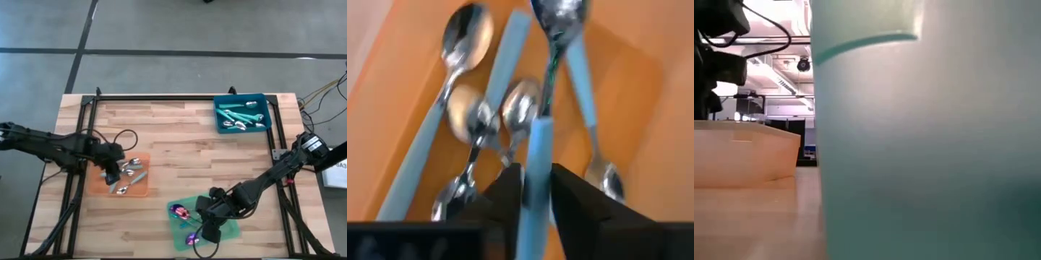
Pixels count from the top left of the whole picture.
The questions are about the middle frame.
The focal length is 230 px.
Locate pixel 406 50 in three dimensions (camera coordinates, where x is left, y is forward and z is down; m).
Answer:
(0.074, 0.150, -0.052)

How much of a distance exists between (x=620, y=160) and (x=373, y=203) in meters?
0.183

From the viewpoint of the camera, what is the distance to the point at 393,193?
0.478ft

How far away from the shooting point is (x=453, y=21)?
0.147 metres

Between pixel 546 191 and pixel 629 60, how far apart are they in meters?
0.145

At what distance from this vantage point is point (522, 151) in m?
0.166

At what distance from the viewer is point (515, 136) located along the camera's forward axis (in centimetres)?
16.1

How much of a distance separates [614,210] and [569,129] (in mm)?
117

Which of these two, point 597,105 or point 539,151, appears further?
point 597,105

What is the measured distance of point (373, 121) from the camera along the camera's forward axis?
0.482ft

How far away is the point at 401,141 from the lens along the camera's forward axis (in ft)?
0.496

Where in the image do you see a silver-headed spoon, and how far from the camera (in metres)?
[539, 141], 0.098 metres

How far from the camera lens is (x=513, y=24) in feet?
0.517

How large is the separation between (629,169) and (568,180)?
0.132 m

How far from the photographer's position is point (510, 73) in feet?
0.518

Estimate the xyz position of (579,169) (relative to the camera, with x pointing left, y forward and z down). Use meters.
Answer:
(-0.045, 0.181, 0.030)

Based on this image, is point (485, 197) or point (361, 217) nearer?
point (485, 197)

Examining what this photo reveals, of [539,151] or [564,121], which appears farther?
[564,121]
